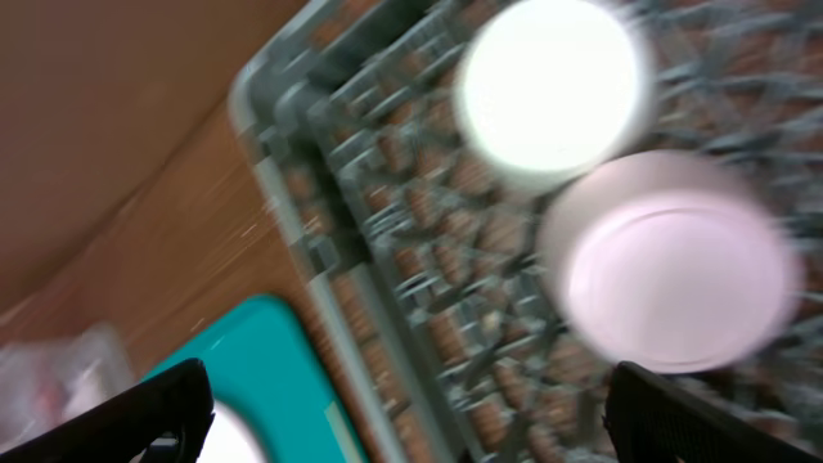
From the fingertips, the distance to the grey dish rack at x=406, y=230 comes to 0.263 meters.
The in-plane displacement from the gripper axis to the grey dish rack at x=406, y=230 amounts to 0.002 meters to the left and 0.077 meters down.
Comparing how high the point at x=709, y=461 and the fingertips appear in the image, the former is lower.
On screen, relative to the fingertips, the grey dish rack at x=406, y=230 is higher.
